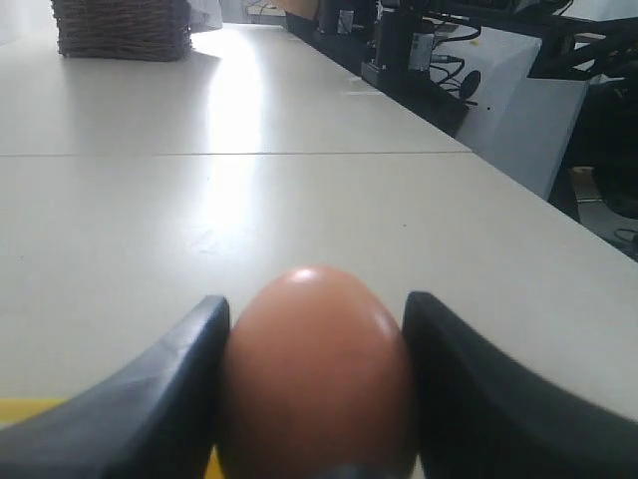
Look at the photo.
sensor-to-wicker basket located at (123, 28) distance ... 91.7 cm
the spot at pixel (361, 430) range from camera ... 6.0 cm
point-to-point distance the spot at pixel (446, 458)–the wicker basket located at (123, 28) ... 101.3 cm
farthest of the spot at pixel (616, 287) and the spot at pixel (26, 437) ... the spot at pixel (616, 287)
the spot at pixel (446, 458) depth ... 5.3 cm
greater camera distance (the spot at pixel (515, 39), the spot at pixel (182, 293)) ... the spot at pixel (515, 39)
range to the spot at pixel (265, 331) ... 9.9 cm
